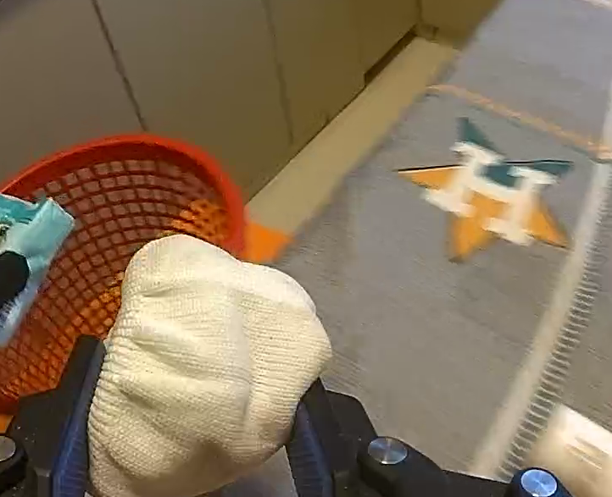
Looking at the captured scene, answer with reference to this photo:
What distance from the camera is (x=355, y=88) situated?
4.909 feet

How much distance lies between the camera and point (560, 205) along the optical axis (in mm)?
267

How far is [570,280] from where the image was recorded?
0.24 metres

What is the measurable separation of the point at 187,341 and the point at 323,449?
3.4 centimetres

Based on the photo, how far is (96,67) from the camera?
756 mm

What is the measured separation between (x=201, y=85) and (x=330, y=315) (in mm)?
844

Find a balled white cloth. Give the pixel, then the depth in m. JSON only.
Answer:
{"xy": [204, 367], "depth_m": 0.098}

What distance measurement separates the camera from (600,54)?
1.172 ft

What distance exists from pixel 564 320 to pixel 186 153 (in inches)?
9.27

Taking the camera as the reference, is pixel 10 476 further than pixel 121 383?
No

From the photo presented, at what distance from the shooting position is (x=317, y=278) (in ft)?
0.82

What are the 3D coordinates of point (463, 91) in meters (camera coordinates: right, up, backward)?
(0.112, 0.103, -0.335)

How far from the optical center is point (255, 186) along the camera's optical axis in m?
1.28

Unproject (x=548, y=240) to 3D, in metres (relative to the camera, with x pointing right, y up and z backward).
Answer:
(0.129, 0.002, -0.254)

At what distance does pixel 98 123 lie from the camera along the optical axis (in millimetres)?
811

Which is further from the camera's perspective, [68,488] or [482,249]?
[482,249]

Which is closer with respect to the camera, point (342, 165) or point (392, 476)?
point (392, 476)

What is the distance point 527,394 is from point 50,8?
75.9 centimetres
